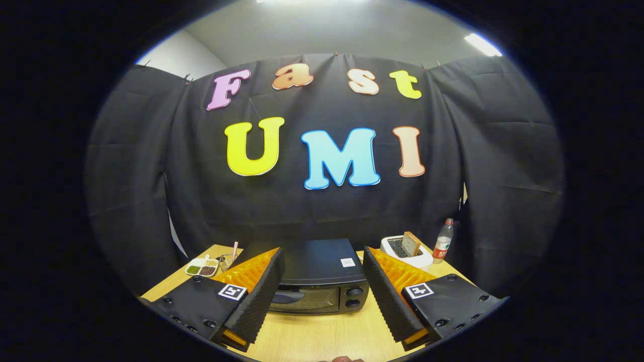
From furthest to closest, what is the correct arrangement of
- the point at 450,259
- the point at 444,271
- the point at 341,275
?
1. the point at 450,259
2. the point at 444,271
3. the point at 341,275

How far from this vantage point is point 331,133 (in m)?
0.756

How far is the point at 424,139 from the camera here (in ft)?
2.527

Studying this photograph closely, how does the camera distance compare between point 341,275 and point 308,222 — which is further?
point 308,222

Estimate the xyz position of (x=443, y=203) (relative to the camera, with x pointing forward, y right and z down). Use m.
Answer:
(0.764, 0.684, 0.133)

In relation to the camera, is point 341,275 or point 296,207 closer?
point 341,275

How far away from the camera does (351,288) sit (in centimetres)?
27.1

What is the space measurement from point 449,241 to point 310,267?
1.791 feet

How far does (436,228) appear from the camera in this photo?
2.557ft

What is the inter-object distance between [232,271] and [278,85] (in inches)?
39.59

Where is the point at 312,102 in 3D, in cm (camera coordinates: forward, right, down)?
(75.0, -7.3, -49.1)

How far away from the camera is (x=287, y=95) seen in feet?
2.433

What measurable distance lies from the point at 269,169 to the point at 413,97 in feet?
3.211

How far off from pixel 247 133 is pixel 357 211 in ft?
2.373

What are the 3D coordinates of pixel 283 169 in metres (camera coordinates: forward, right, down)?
(0.740, -0.202, -0.078)

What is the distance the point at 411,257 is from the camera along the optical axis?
348mm

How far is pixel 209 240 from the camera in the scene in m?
0.700

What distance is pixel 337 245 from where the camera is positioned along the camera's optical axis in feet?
1.409

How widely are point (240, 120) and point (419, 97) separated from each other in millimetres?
1083

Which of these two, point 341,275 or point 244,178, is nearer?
point 341,275

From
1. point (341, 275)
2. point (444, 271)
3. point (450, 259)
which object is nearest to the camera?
point (341, 275)

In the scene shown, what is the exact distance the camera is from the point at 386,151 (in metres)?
0.774

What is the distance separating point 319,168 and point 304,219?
0.287m
